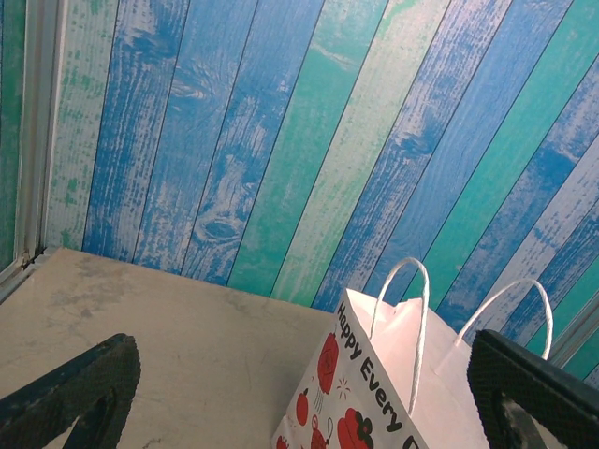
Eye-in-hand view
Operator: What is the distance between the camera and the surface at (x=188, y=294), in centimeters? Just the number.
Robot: 69
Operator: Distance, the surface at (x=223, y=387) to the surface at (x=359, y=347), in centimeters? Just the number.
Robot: 30
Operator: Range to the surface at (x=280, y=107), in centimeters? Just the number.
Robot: 62
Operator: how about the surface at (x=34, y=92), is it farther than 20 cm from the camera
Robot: yes
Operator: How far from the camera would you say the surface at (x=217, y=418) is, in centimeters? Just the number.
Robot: 49
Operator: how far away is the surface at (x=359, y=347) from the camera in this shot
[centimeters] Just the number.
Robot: 33
